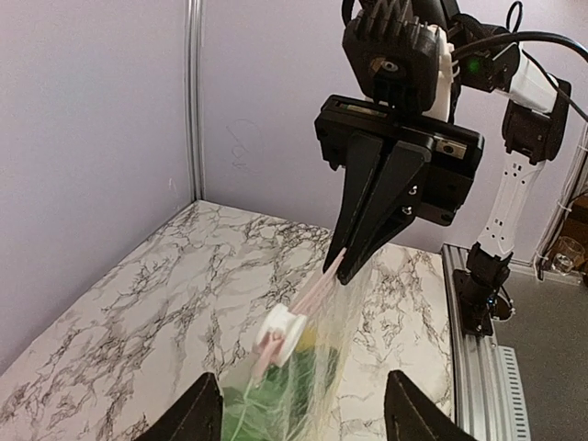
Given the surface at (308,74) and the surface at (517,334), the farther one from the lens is the surface at (308,74).
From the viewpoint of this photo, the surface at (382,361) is 46 cm away.
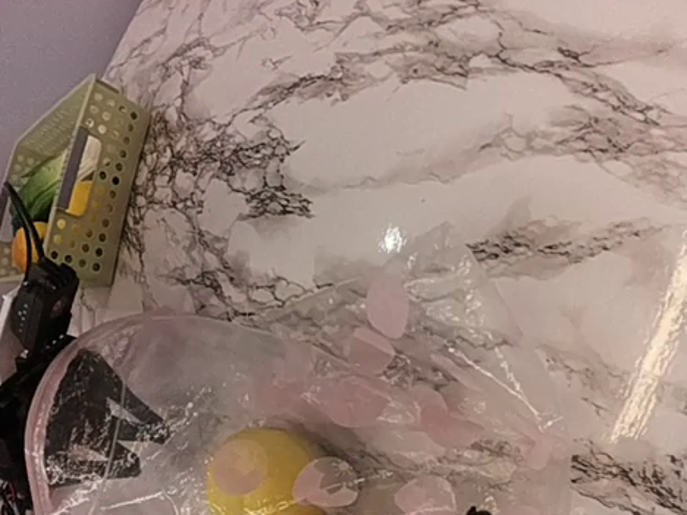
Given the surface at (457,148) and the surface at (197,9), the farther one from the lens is the surface at (197,9).
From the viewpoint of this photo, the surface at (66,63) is 69 cm away.
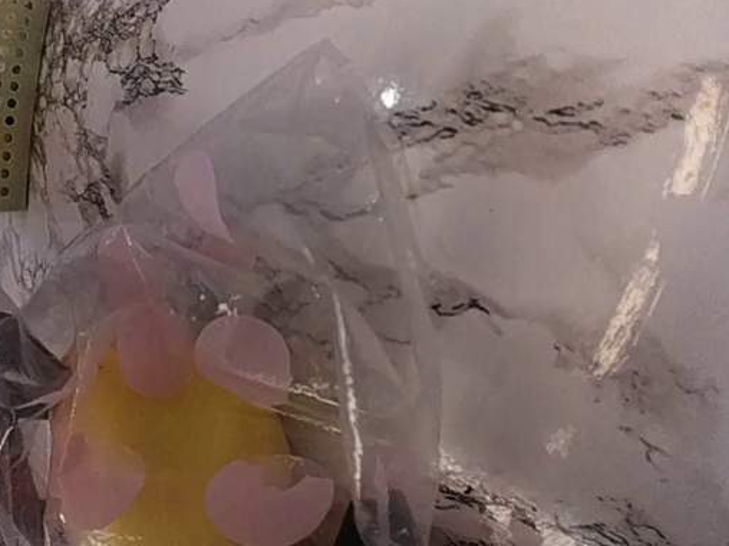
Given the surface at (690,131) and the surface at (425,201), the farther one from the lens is the surface at (425,201).
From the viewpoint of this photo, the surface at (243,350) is 14 cm away.
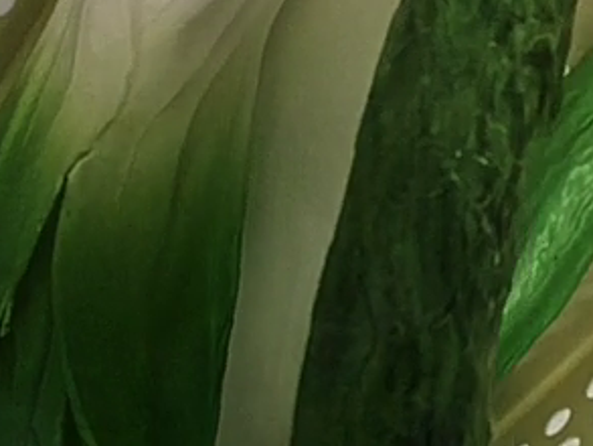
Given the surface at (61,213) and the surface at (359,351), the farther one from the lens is the surface at (61,213).
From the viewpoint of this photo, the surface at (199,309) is 15 cm away.
